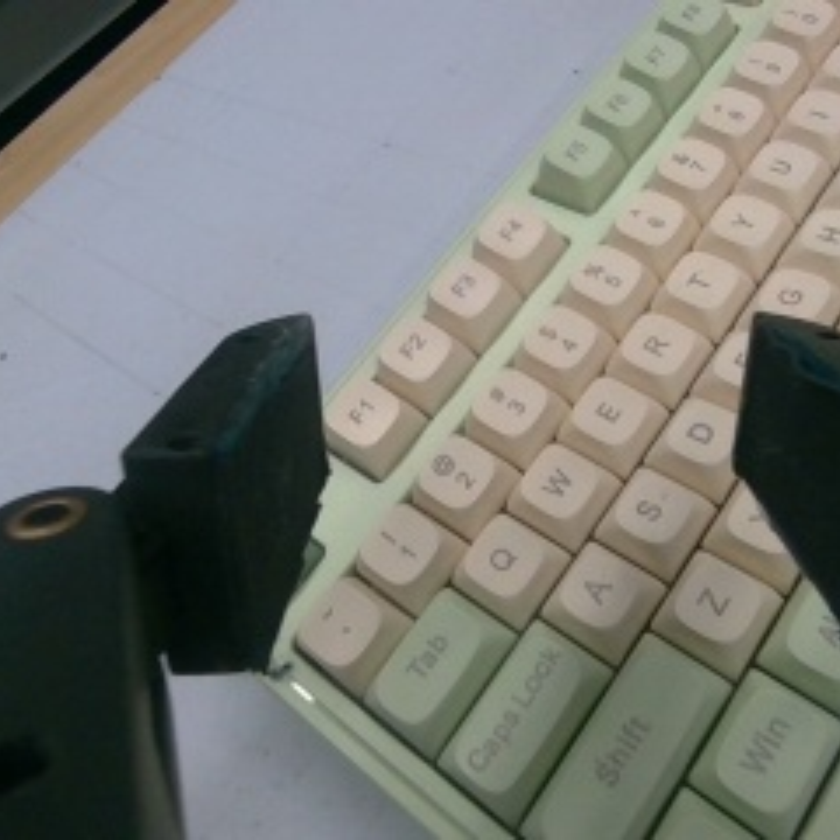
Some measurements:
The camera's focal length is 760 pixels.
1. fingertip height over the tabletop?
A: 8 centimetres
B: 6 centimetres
A
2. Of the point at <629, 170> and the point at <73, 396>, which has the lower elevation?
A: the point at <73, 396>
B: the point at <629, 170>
A
